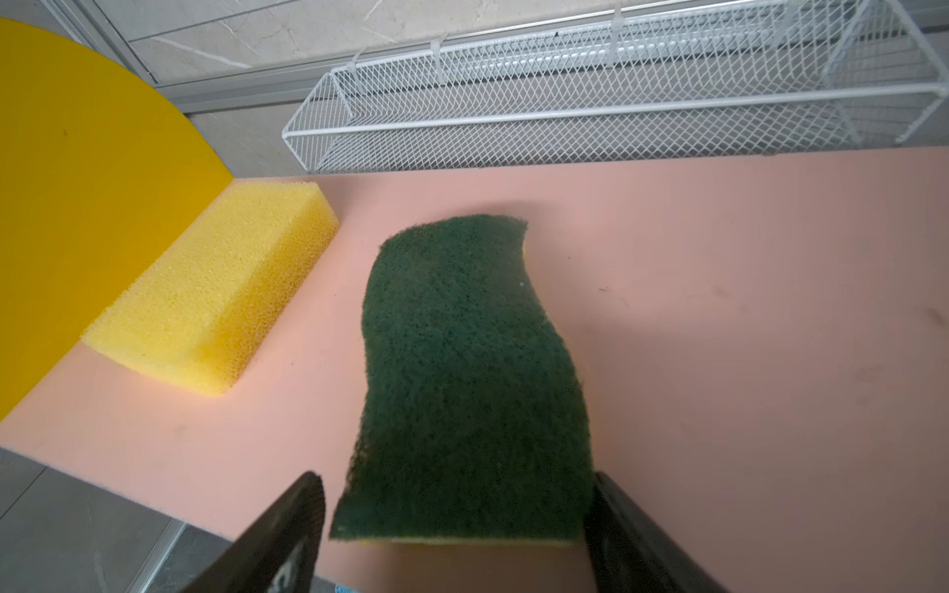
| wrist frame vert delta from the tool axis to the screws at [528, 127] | Screws not visible |
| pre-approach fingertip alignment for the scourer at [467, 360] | 6 millimetres right / 24 millimetres up |
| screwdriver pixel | Not in the image |
